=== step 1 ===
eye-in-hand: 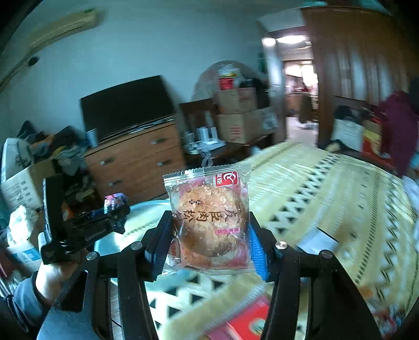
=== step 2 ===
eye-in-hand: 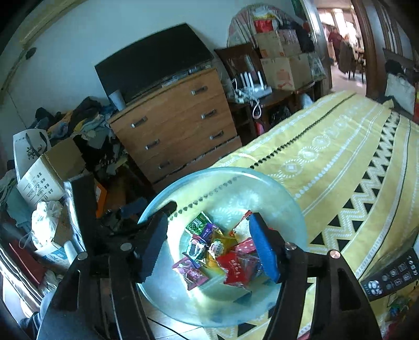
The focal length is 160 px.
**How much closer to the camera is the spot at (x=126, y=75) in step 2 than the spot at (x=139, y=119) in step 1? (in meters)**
0.33 m.

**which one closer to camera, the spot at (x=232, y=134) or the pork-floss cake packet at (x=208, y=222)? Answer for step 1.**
The pork-floss cake packet at (x=208, y=222).

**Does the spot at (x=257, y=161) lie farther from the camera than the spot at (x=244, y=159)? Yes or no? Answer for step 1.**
No.

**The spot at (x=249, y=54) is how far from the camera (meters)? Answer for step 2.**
1.18 m.

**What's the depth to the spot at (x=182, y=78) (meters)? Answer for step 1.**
1.48 m.

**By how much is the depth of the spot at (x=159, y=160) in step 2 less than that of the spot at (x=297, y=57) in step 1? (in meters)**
2.11 m.

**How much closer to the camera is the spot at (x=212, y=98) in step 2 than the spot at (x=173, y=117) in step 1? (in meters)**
0.36 m.

